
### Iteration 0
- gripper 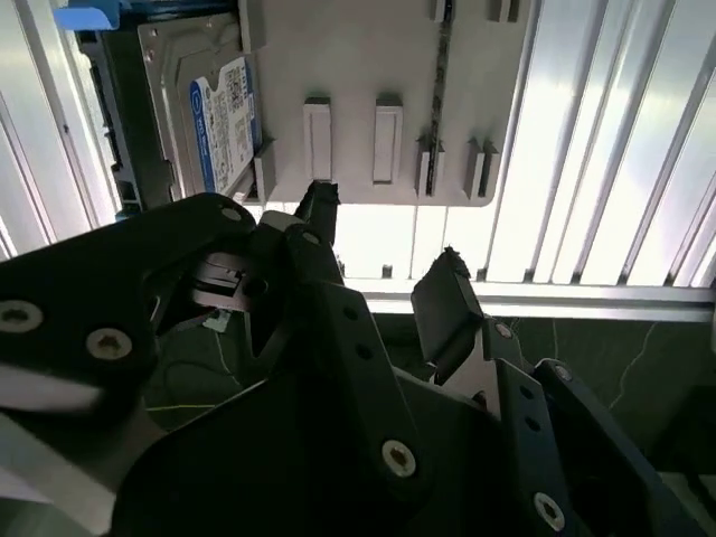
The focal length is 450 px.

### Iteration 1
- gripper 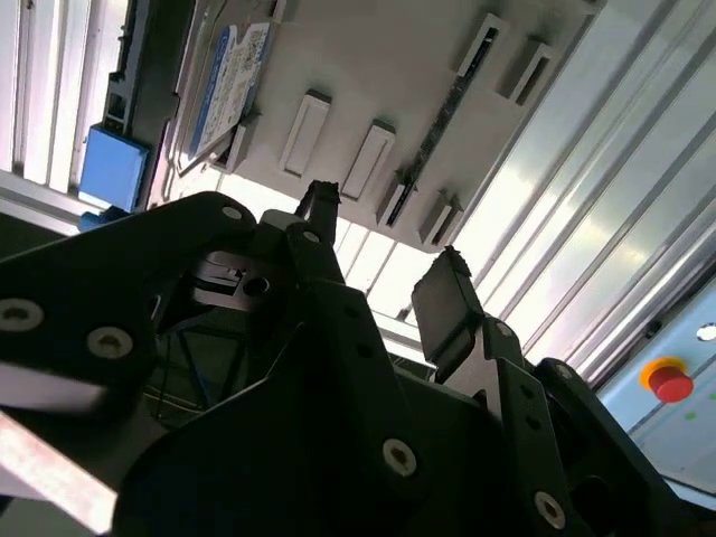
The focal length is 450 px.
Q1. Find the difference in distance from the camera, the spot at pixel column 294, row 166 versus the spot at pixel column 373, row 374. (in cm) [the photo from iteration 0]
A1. 24.1 cm.

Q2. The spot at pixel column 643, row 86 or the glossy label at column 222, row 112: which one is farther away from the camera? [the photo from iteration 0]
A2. The spot at pixel column 643, row 86.

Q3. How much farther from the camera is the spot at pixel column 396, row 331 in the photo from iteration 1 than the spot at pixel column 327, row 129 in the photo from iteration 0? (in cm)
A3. 10.1 cm.

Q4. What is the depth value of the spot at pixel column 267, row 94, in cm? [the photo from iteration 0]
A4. 29.1 cm.

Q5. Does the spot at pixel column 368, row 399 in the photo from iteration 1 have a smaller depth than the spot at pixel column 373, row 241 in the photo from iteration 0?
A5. Yes.

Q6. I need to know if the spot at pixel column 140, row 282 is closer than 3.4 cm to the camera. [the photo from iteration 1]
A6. No.

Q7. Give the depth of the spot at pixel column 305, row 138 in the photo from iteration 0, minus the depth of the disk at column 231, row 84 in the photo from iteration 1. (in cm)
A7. 8.3 cm.

